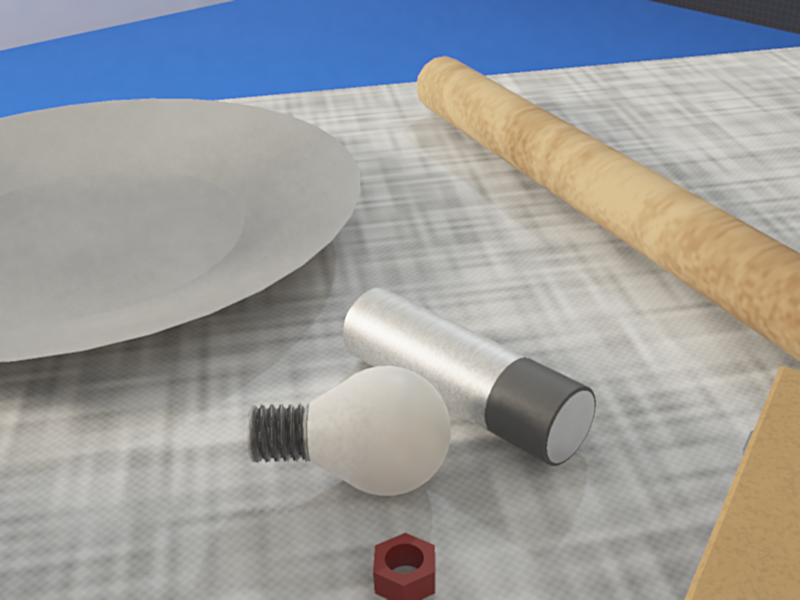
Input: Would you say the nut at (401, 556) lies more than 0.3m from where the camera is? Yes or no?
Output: no
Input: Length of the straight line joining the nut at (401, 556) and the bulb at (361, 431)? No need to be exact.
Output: approximately 0.03m
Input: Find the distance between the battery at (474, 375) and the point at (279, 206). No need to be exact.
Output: approximately 0.13m
